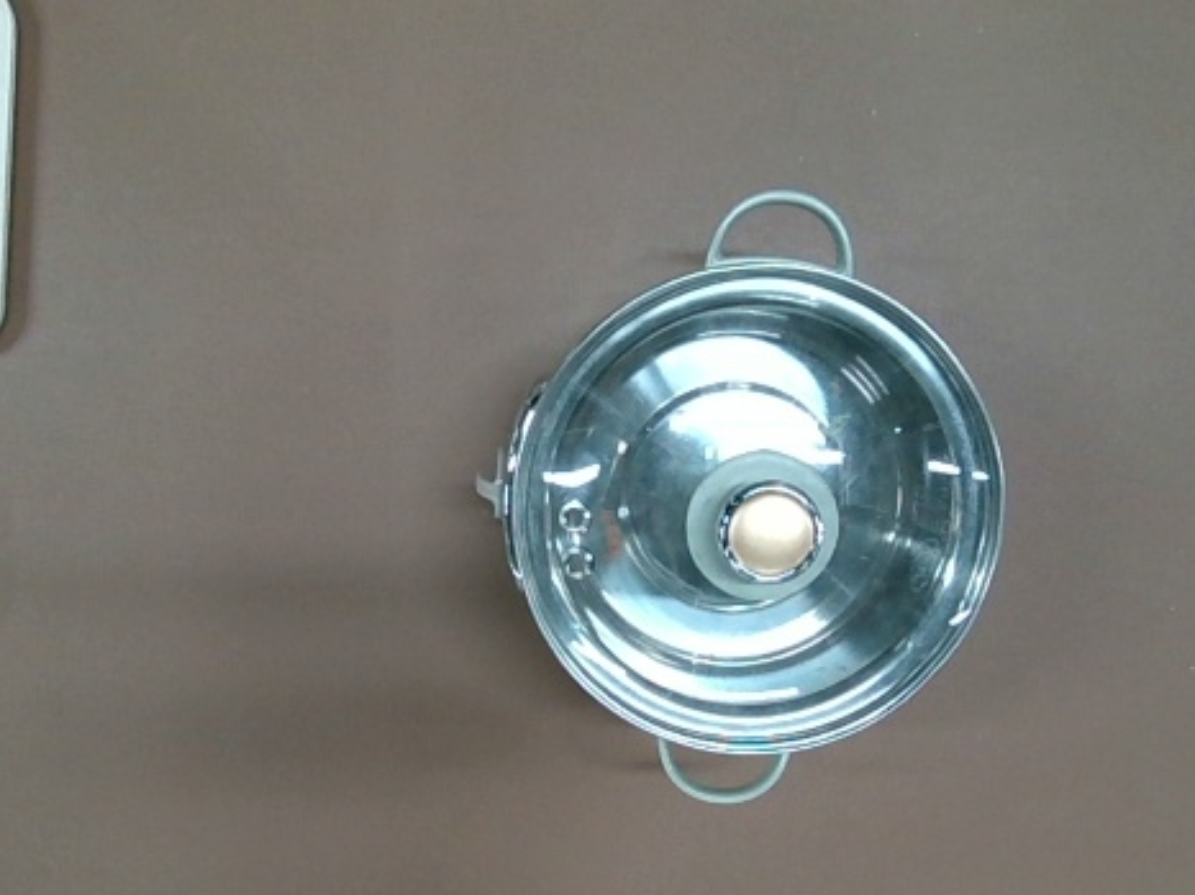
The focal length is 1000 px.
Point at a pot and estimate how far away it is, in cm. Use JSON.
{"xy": [760, 532], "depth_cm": 43.5}
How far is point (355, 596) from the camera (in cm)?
62.8
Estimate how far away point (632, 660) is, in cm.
52.2
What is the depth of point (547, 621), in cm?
48.7
